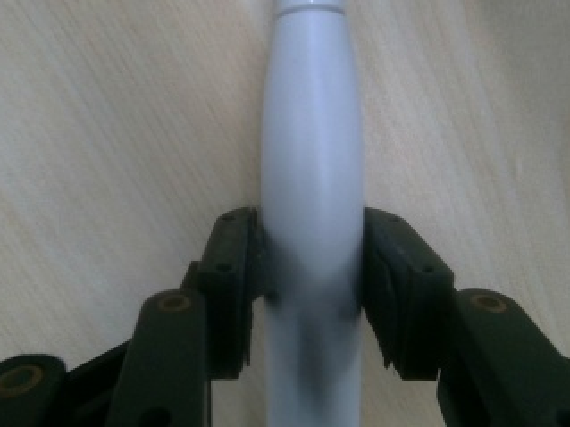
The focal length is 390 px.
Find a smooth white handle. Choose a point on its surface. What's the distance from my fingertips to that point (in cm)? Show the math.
Where the fingertips would meet: at (301, 235), depth ≈ 11.2 cm
Smooth white handle: at (311, 150), depth ≈ 8.0 cm
Forward = object depth - fingertip depth = 8.0 - 11.2 = -3.2 cm
Right of the fingertips ≈ 0.0 cm
Down from the fingertips ≈ -1.9 cm
Straight-line distance = √(forward² + right² + down²) = √((-3.2)² + 0.0² + (-1.9)²) = 3.7 cm
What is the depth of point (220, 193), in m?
0.111
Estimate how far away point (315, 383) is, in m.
0.087
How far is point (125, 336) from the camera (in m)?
0.119
